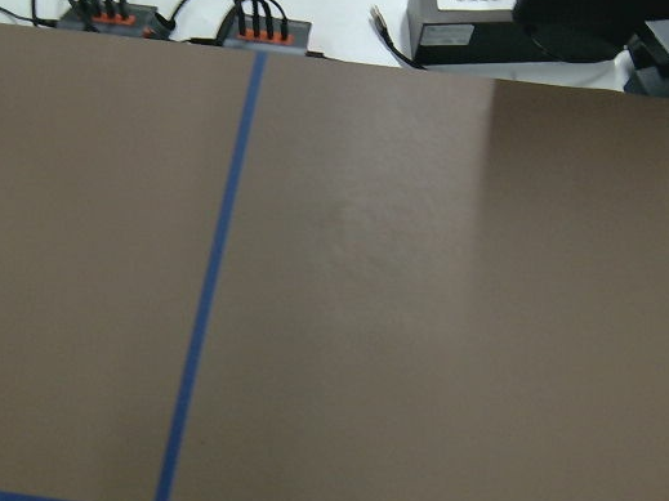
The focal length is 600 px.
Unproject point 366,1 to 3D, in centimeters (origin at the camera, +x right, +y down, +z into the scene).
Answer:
(3.7, -28.5, 69.4)

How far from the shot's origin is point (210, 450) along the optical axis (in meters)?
0.429

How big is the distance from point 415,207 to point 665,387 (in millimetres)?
235

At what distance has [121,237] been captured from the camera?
0.484 metres

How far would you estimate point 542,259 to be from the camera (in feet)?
1.591

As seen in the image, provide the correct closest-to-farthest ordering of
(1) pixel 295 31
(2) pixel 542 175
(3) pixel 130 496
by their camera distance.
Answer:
(3) pixel 130 496 < (2) pixel 542 175 < (1) pixel 295 31

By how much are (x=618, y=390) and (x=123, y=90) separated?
47.9 cm

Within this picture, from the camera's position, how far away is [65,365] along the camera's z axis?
1.471ft

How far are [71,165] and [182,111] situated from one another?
10.4 cm

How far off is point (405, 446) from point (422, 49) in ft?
1.369

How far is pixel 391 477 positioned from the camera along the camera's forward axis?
0.426m

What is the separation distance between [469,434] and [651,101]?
33.9 cm

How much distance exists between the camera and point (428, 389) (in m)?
0.448

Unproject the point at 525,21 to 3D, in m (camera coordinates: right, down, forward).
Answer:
(0.169, -0.203, 0.537)

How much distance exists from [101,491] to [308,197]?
10.75 inches

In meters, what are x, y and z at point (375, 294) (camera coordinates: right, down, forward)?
(0.033, 0.035, 0.472)

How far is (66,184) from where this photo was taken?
1.635ft

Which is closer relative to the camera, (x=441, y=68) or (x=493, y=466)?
(x=493, y=466)

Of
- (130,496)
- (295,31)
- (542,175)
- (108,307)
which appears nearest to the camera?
(130,496)

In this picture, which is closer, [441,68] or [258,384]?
[258,384]

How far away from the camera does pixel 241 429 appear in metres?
0.435

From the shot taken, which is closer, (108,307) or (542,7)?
(108,307)

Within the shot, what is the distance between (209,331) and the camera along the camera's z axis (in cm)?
45.9
